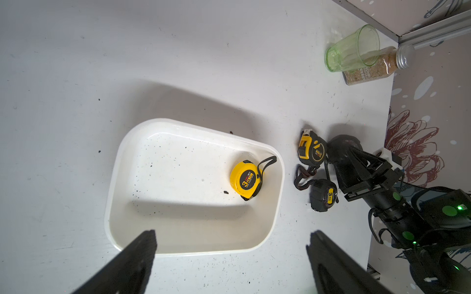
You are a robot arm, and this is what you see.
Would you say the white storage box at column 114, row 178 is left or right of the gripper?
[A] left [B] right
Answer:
[A]
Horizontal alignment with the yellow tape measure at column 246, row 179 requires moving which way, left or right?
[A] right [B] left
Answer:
[A]
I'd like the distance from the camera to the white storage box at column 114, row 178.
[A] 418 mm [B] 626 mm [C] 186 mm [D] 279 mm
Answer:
[C]
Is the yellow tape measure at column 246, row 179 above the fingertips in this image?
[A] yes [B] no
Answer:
[A]
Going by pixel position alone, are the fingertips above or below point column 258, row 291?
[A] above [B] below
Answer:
[A]
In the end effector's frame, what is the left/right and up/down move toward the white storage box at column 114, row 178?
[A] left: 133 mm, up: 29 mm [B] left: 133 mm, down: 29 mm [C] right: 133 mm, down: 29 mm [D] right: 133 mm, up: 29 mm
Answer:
[B]
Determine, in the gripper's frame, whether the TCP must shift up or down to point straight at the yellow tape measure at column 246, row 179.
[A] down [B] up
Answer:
[A]
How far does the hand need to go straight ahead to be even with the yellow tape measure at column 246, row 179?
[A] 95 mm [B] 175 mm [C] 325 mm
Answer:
[B]
